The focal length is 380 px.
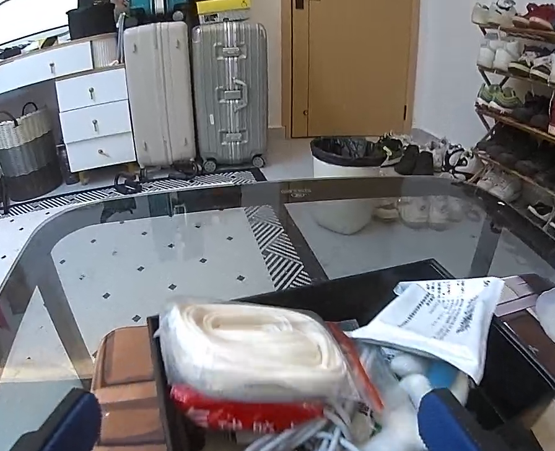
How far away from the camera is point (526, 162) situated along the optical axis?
4.562 feet

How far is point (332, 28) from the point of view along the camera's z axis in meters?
2.148

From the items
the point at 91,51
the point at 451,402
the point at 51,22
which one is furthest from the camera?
the point at 51,22

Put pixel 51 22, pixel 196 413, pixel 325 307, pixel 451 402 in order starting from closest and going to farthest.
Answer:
pixel 451 402 → pixel 196 413 → pixel 325 307 → pixel 51 22

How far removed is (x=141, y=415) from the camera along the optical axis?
19.9 centimetres

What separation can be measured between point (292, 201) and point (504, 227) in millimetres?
297

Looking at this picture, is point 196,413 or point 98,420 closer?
point 98,420

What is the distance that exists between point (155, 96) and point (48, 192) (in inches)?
29.78

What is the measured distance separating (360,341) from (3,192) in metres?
2.081

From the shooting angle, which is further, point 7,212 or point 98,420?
point 7,212

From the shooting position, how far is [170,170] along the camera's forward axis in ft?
6.060

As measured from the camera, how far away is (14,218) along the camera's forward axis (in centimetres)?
148.1

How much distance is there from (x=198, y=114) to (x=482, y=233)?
5.132 ft

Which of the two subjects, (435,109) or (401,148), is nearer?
(401,148)

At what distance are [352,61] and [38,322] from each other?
242.0cm

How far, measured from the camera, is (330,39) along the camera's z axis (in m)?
2.183

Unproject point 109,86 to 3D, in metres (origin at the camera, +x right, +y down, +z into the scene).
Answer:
(-0.766, -0.677, 1.582)

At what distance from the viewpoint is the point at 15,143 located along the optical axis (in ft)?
5.008

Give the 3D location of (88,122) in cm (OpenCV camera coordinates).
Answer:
(-89.0, -51.9, 162.0)

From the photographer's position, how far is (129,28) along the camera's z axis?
4.839ft

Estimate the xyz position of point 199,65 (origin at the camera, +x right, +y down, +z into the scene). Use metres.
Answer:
(-0.348, -0.750, 1.636)

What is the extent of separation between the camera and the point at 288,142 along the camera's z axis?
235.7 cm

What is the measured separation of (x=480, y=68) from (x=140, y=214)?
170.0 cm
